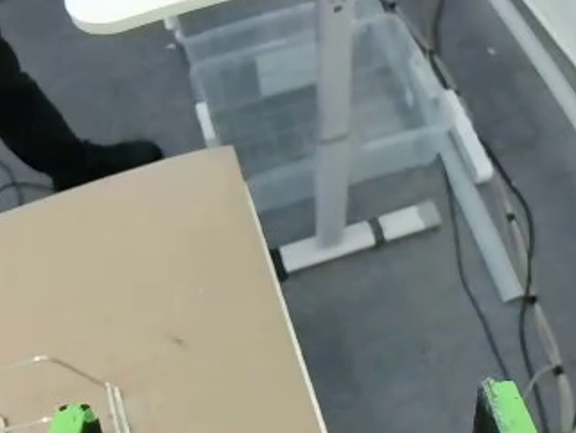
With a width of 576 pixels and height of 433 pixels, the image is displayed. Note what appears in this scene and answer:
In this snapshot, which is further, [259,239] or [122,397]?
[259,239]

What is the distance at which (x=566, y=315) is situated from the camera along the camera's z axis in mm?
1237

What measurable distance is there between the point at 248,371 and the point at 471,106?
124.2 cm

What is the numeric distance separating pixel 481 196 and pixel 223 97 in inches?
24.64

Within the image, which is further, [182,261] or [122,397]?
[182,261]

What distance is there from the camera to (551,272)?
1287 millimetres

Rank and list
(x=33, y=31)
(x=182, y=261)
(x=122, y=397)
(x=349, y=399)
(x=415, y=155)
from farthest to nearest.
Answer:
(x=33, y=31) > (x=415, y=155) > (x=349, y=399) > (x=182, y=261) > (x=122, y=397)

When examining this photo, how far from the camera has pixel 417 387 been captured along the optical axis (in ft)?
3.854

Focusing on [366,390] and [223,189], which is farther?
[366,390]

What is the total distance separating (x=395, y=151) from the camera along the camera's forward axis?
4.458 feet

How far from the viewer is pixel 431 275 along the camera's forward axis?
4.247 feet

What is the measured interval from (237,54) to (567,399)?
3.448 feet

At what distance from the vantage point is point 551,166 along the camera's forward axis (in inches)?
56.17

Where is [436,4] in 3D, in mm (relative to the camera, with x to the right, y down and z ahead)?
(407, -592, 1718)

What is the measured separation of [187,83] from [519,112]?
843 mm

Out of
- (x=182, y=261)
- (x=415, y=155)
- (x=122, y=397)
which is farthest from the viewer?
(x=415, y=155)

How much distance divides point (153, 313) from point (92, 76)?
140.7 centimetres

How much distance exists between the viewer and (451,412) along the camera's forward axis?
114.5cm

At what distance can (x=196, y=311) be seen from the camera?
448mm

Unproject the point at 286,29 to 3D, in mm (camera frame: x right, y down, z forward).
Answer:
(-6, -455, 1548)

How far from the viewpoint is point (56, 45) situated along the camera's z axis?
1.780 m

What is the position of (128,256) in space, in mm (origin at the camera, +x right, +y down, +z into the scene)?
(-118, 28, 472)

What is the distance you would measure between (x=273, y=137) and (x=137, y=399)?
3.496 feet
